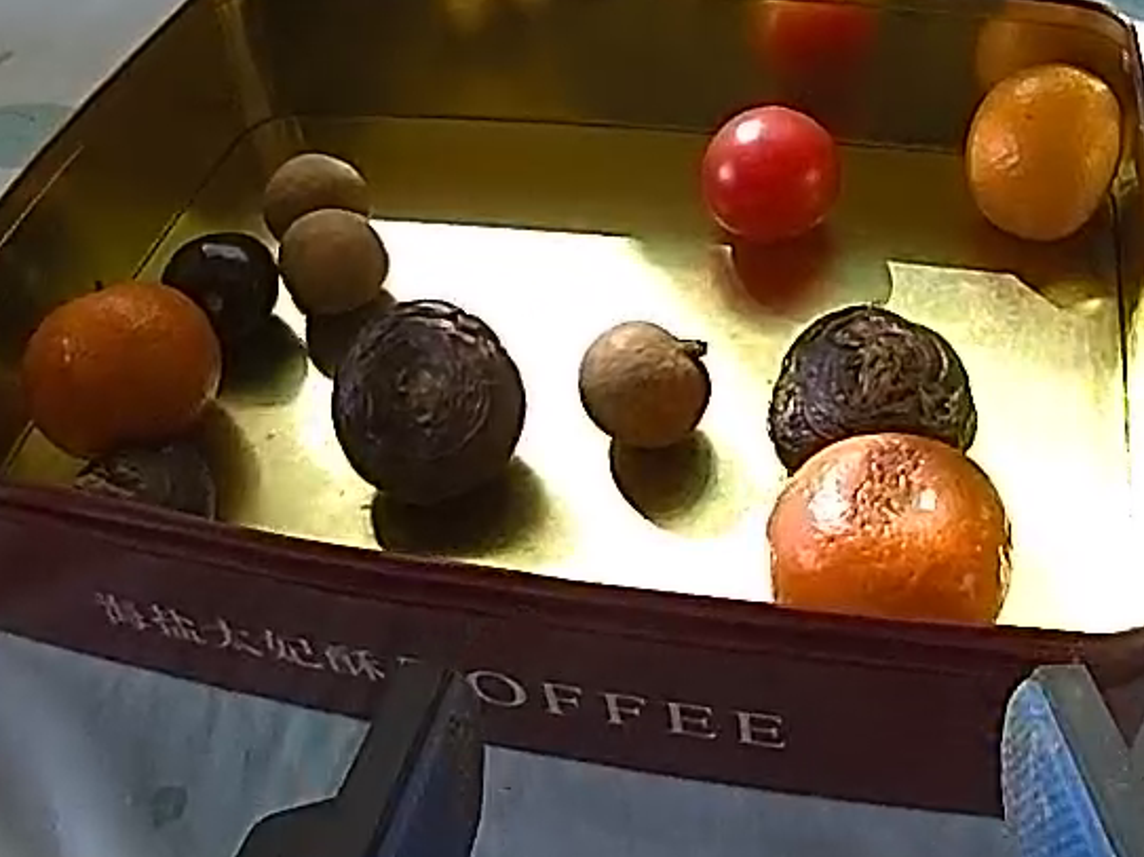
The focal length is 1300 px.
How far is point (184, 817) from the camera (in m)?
0.199
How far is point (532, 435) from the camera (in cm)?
26.1
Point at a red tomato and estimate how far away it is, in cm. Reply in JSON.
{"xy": [765, 174], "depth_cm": 28.5}
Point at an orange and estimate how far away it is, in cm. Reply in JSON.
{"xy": [893, 526], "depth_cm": 20.1}
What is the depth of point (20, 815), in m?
0.198
